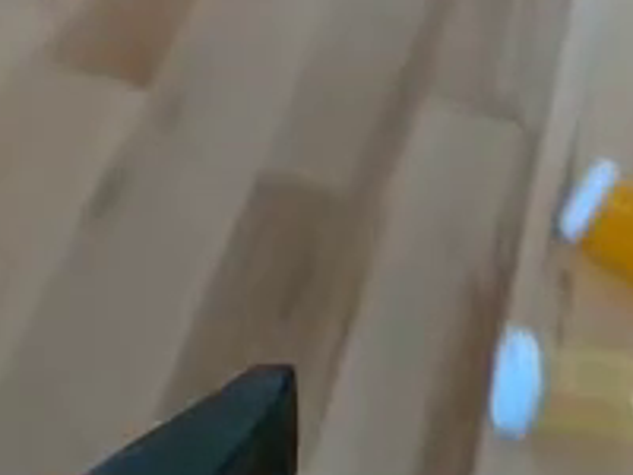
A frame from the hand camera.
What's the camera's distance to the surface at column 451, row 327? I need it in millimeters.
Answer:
About 304 millimeters.
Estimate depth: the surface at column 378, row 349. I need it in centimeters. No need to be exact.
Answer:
30 centimeters.
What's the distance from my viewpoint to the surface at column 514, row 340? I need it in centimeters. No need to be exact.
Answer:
It's roughly 28 centimeters from the lens.
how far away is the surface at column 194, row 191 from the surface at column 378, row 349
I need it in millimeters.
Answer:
Around 77 millimeters, point to point.
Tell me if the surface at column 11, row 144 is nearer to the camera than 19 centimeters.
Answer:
no
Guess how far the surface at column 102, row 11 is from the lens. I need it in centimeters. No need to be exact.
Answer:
Approximately 37 centimeters.
